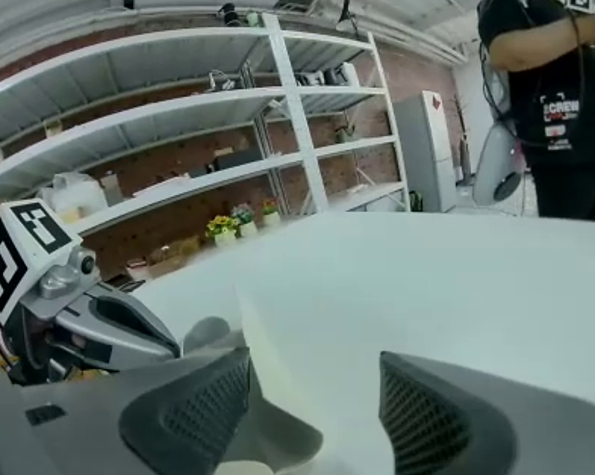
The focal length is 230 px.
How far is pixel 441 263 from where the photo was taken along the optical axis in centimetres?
25.3

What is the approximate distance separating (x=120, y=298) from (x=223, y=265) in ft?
1.022

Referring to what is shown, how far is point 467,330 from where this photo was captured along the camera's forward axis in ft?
0.492

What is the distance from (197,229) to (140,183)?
0.555 meters

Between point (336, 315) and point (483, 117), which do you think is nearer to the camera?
point (336, 315)

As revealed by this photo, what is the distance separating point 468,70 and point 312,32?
3.911 m

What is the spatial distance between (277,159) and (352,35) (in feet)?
8.054

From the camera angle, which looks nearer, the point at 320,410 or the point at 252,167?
the point at 320,410

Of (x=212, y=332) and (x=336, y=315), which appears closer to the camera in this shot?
(x=336, y=315)

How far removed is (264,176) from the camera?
1.959 m

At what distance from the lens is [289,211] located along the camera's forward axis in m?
2.064

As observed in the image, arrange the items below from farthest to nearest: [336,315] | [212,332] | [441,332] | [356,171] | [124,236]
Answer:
1. [356,171]
2. [124,236]
3. [212,332]
4. [336,315]
5. [441,332]

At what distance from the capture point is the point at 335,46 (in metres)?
1.531

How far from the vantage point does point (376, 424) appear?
0.111 m

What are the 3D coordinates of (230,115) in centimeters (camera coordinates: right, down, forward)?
(-47.4, -85.5, 148.6)

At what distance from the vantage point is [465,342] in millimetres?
140

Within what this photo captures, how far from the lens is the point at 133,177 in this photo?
1485 mm

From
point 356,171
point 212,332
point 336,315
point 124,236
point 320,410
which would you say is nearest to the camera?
point 320,410

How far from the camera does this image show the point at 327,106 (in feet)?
6.349

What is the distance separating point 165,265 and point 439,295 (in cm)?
129.2

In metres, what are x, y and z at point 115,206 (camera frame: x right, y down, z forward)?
(-0.861, -0.149, 0.934)

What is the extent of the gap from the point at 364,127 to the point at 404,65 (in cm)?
167.7

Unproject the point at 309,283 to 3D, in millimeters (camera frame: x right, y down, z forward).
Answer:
(17, 64, 314)
